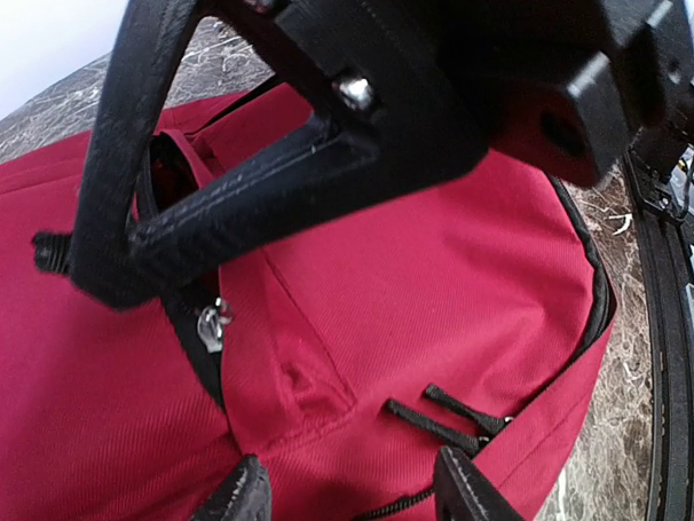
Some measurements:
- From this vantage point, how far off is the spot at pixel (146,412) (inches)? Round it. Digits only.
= 4
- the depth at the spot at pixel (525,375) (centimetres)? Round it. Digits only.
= 16
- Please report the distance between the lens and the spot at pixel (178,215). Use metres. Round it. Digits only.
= 0.07
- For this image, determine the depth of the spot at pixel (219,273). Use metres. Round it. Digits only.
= 0.11
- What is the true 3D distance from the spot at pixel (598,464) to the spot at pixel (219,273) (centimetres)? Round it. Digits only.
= 23
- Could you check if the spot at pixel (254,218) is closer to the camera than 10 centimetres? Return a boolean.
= True
